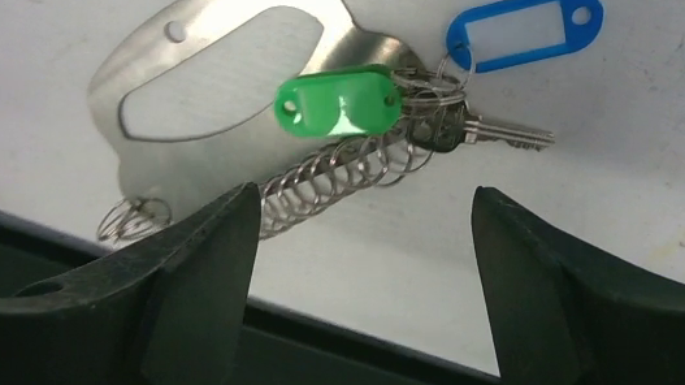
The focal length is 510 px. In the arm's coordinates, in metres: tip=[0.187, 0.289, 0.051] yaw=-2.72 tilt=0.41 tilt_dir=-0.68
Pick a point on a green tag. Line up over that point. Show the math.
Green tag: at (338, 104)
Spot straight below the gripper: (387, 134)
Gap right in the image ≈ -0.017 m
Gap up in the image ≈ 0.010 m
Image right, in the arm's axes = (cos(yaw), sin(yaw)) = (cos(-2.72), sin(-2.72)) = (-0.912, -0.409)
Image up, in the arm's axes = (-sin(yaw), cos(yaw)) = (0.409, -0.912)
Move = gap right × image right + gap up × image up = -0.017 × (-0.912, -0.409) + 0.010 × (0.409, -0.912) = (0.020, -0.002) m
Goal = tip + move = (0.187, 0.289) + (0.020, -0.002) = (0.207, 0.287) m
Distance to move = √(0.020² + (-0.002)²) = 0.02010 m
Lined up to begin with (within 0.02 m)? 0.02010 ≥ 0.02, so no
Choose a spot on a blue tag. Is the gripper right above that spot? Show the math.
Blue tag: at (527, 26)
Spot straight below the gripper: (387, 134)
Gap right in the image ≈ 0.044 m
Gap up in the image ≈ 0.039 m
Image right, in the arm's axes = (cos(yaw), sin(yaw)) = (cos(-2.72), sin(-2.72)) = (-0.912, -0.409)
Image up, in the arm's axes = (-sin(yaw), cos(yaw)) = (0.409, -0.912)
Move = gap right × image right + gap up × image up = 0.044 × (-0.912, -0.409) + 0.039 × (0.409, -0.912) = (-0.024, -0.054) m
Goal = tip + move = (0.187, 0.289) + (-0.024, -0.054) = (0.163, 0.235) m
Distance to move = √((-0.024)² + (-0.054)²) = 0.059 m
Lined up (within 0.02 m)? 0.059 ≥ 0.02, so no
